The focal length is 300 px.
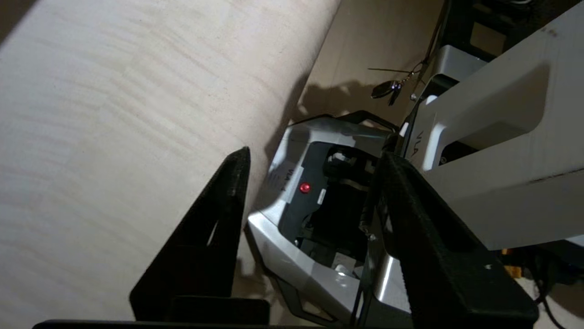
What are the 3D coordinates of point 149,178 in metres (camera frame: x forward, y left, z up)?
(0.213, 0.103, -0.008)

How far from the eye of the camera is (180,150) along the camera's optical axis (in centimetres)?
22.2

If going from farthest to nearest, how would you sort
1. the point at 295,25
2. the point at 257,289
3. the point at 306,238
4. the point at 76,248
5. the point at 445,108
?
the point at 257,289 > the point at 306,238 > the point at 445,108 > the point at 295,25 > the point at 76,248

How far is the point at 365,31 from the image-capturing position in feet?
3.87

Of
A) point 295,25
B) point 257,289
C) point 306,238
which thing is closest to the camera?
point 295,25

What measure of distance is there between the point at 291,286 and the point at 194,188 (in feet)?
1.92

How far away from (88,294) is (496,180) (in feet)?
0.97

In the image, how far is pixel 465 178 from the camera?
0.846ft

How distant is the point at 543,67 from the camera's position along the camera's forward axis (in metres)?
0.22

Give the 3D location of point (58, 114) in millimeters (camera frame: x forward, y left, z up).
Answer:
(207, 165, 38)

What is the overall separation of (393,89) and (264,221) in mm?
412

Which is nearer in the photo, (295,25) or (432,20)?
(295,25)

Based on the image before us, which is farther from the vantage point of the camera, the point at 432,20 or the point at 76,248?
the point at 432,20

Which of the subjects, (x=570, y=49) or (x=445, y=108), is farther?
(x=445, y=108)

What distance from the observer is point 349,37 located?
3.822 ft

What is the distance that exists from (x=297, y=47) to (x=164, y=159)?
0.487 ft

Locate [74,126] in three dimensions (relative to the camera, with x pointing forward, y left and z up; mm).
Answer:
(208, 154, 29)

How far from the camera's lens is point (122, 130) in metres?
0.21

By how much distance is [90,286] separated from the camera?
19.2cm

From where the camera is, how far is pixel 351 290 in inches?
28.93

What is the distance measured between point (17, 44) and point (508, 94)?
392mm

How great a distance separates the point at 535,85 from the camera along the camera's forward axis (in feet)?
0.79

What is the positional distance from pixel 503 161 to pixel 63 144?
12.52 inches
